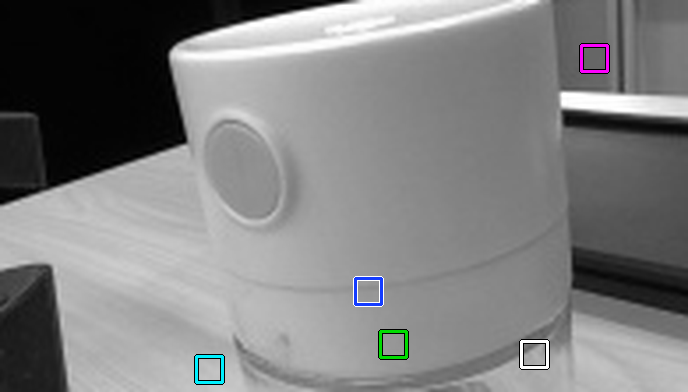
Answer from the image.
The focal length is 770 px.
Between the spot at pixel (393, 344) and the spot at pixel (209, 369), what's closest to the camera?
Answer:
spot at pixel (393, 344)
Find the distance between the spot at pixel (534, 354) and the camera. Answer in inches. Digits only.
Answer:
4.7
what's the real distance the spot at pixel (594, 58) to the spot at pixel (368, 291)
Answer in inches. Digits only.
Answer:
64.6
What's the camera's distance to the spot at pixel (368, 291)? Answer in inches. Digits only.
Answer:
4.3
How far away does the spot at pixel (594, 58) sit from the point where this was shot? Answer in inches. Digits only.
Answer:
64.2
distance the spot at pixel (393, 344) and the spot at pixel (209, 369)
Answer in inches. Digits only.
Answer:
7.4
